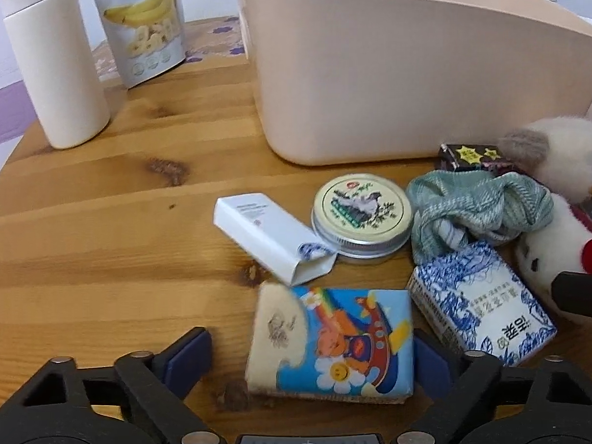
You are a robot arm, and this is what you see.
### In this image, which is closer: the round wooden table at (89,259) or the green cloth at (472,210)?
The green cloth, by the look of it.

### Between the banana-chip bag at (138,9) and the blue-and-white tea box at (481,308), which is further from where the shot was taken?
The banana-chip bag.

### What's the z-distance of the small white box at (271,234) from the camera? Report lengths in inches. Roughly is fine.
I'd estimate 7 inches.

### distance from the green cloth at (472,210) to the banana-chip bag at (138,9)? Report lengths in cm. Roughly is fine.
It's about 36 centimetres.

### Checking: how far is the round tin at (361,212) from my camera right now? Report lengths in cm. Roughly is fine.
18 centimetres or so.

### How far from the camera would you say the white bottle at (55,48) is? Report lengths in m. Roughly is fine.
The depth is 0.20 metres.

